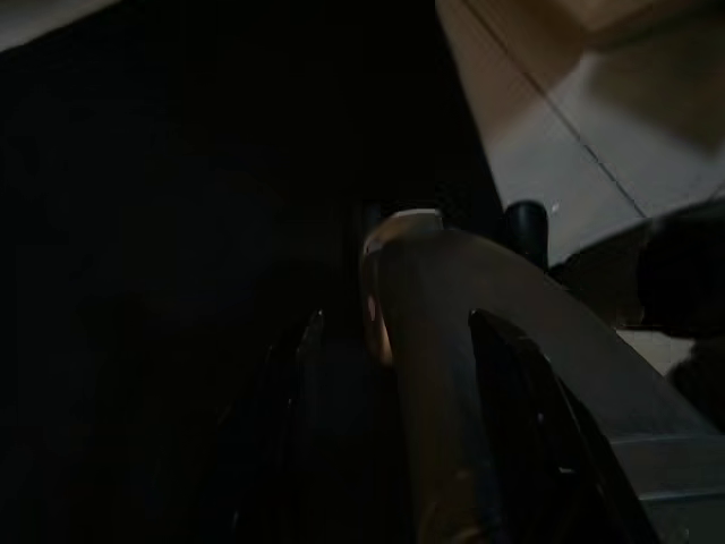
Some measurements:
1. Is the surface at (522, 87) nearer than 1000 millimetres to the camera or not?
yep
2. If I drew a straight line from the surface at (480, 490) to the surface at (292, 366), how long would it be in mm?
About 43 millimetres, straight-line.
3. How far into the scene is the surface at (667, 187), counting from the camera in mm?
Roughly 671 millimetres.
